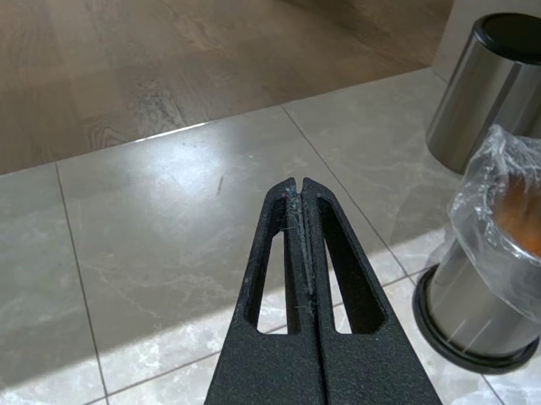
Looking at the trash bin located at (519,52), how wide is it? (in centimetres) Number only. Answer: 19.9
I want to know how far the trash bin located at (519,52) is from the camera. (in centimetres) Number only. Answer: 89.7
